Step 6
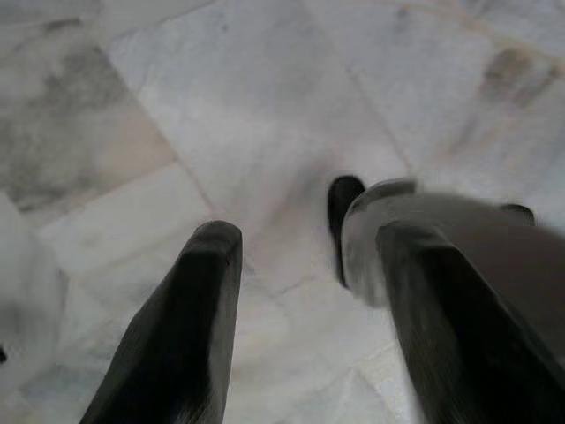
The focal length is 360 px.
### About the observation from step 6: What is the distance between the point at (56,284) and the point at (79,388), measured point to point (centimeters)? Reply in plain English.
From the point at (56,284) to the point at (79,388) it is 20.5cm.

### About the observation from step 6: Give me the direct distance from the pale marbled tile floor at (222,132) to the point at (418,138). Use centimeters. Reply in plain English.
Between the pale marbled tile floor at (222,132) and the point at (418,138), the distance is 32.9cm.

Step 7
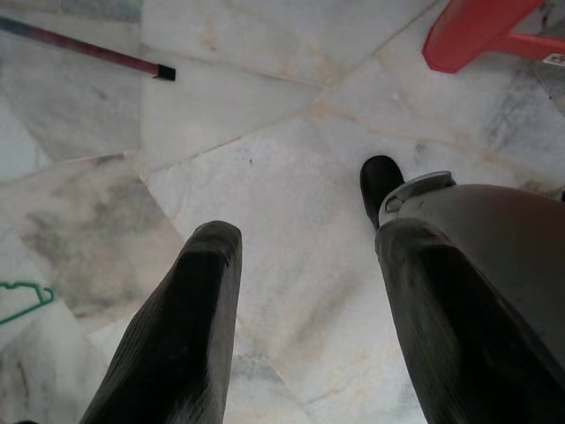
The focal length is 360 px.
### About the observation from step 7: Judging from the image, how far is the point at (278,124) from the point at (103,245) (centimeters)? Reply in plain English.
Straight-line distance, the point at (278,124) to the point at (103,245): 41.8cm.

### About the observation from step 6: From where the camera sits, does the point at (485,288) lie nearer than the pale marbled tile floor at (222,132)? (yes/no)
Yes.

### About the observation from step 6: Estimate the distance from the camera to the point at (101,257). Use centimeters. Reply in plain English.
The depth of the point at (101,257) is 64.5cm.

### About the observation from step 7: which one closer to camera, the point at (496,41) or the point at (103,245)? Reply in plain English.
The point at (496,41) and the point at (103,245) differ in depth, and the closer of them is the point at (496,41).

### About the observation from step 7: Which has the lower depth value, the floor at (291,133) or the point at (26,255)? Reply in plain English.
Out of the floor at (291,133) and the point at (26,255), closest to the camera is the floor at (291,133).

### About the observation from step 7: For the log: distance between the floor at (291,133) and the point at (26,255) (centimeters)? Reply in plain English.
The direct distance between the floor at (291,133) and the point at (26,255) works out to 61.4cm.

